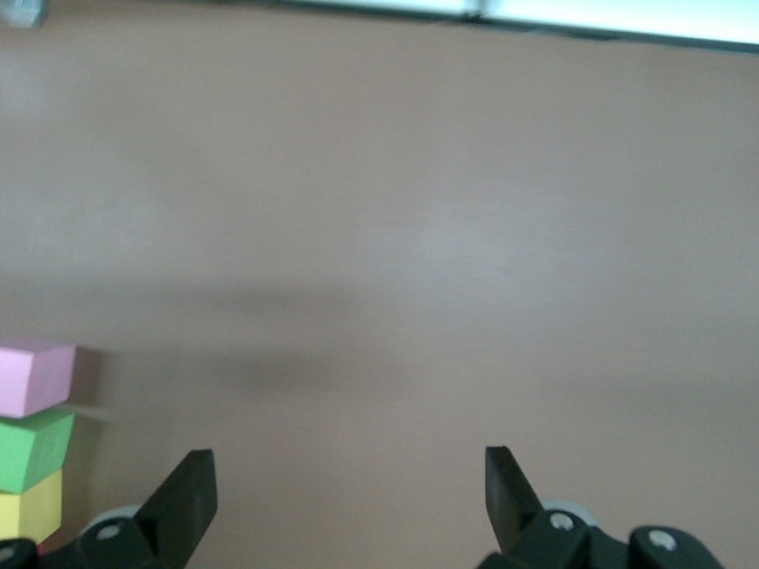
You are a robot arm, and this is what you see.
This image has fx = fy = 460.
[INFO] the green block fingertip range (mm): 428
